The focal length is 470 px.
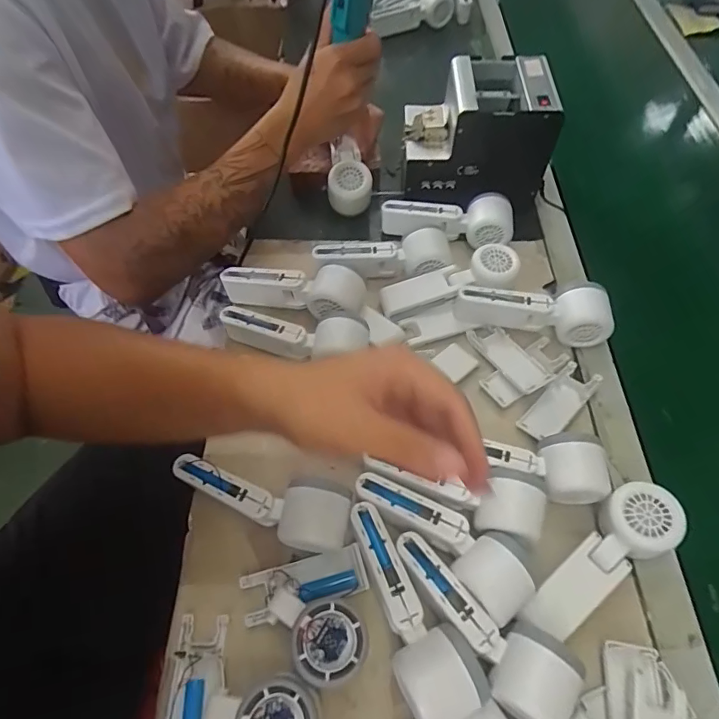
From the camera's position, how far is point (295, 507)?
0.40 m

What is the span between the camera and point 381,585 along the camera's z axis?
0.38m

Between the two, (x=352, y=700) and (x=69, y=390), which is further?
(x=352, y=700)

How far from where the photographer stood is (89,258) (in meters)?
0.48

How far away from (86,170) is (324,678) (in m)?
0.49

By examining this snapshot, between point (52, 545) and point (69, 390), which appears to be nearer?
point (69, 390)

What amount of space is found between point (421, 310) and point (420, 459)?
0.33 metres

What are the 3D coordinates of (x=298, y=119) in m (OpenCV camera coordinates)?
(-0.064, -0.255, 0.501)

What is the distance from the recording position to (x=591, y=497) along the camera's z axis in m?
0.44

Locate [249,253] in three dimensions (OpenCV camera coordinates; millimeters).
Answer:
(-145, -140, 621)

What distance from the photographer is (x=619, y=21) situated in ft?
4.23

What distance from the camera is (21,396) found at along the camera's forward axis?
322 mm

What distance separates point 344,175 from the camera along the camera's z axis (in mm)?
617

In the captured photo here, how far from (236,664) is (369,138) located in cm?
65.9

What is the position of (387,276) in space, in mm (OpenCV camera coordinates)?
(35, -105, 596)

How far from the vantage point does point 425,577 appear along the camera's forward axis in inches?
15.06

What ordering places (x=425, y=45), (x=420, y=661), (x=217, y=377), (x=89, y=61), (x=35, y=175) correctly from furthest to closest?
1. (x=425, y=45)
2. (x=89, y=61)
3. (x=35, y=175)
4. (x=420, y=661)
5. (x=217, y=377)

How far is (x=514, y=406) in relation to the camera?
0.51 m

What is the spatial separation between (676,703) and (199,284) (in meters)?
0.75

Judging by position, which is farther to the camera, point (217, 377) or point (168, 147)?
point (168, 147)

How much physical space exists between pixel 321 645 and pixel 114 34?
2.531 feet

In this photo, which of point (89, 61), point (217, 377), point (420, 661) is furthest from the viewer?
point (89, 61)

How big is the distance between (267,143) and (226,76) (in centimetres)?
39.5
